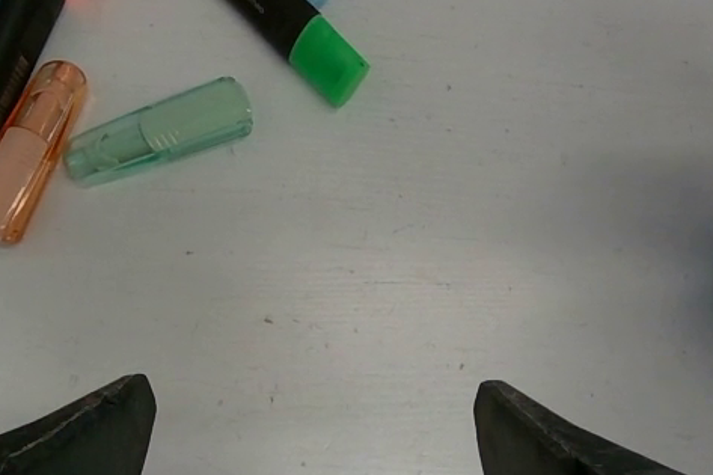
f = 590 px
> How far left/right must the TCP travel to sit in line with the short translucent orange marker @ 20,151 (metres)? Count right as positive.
-0.128
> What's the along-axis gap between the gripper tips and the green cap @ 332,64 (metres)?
0.177
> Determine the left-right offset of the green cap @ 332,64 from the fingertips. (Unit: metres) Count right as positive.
0.004
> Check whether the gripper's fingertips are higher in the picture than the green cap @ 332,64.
no
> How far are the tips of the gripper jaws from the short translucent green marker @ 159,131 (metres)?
0.165
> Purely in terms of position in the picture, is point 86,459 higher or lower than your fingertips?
lower
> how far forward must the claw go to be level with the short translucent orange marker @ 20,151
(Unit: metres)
0.132
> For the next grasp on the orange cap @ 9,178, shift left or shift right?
left
